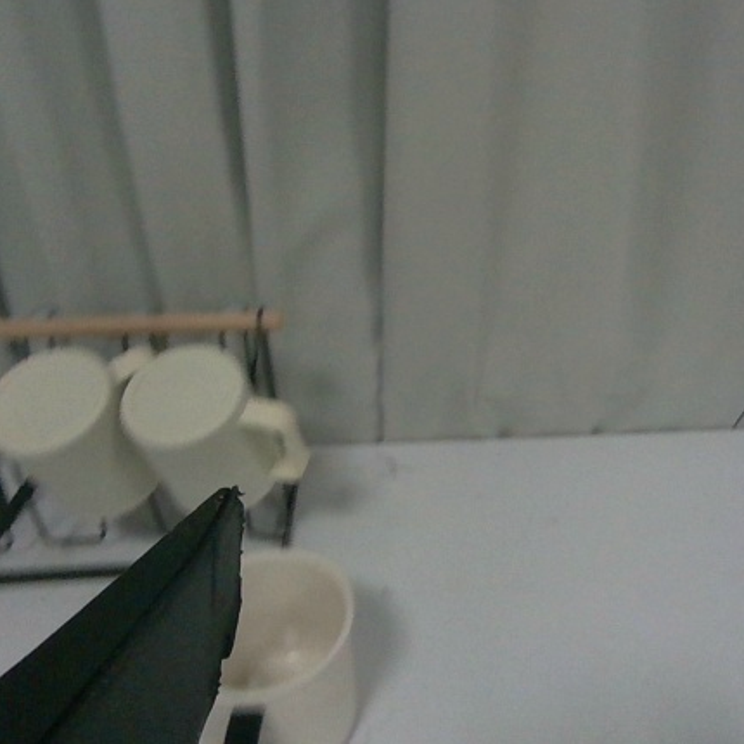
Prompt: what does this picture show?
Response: a dark gripper reaches near a white mug on a white table, with two more mugs hanging on a rack in front of a pale grey curtain.

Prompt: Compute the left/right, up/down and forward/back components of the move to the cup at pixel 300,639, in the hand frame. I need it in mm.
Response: 99 millimeters to the left, then 322 millimeters down, then 210 millimeters forward

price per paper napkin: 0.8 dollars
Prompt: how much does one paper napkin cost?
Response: one paper napkin costs 0.8 dollars.

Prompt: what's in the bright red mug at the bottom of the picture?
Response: that mug is white, not red, and looks empty

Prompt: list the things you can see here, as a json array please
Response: ["mugs", "mug rack", "curtain", "white table", "dark gripper"]

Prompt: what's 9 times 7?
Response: 9 times 7 is 63.

